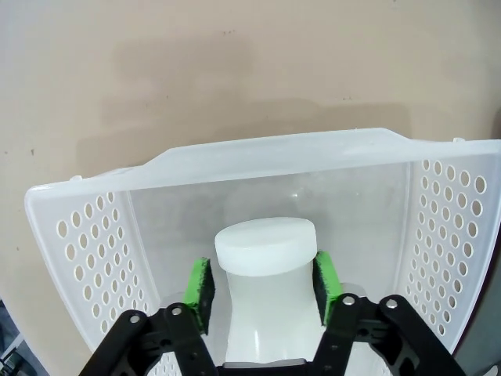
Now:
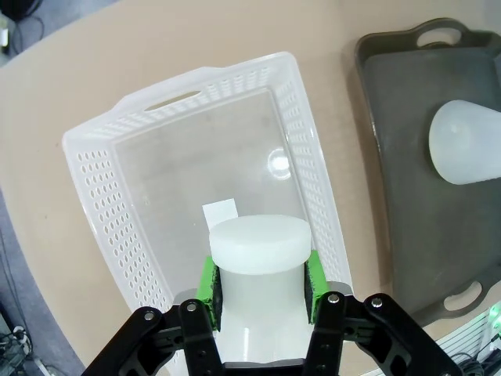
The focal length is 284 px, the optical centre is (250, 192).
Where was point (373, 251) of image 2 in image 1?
hidden
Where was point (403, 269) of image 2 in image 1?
hidden
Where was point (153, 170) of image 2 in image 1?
[193, 237]
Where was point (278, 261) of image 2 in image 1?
moved
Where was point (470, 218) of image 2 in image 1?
out of view
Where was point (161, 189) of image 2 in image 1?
hidden
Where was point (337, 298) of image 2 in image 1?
on the gripper
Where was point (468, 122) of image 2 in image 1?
out of view
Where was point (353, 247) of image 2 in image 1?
hidden
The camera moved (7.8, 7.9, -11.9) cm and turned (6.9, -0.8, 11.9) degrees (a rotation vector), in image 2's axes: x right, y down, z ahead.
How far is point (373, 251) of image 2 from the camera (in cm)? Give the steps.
In image 1: hidden, so can't triangulate
Estimated depth ≈ 31.9 cm
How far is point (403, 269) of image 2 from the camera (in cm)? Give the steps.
In image 1: hidden, so can't triangulate
Estimated depth ≈ 32.5 cm
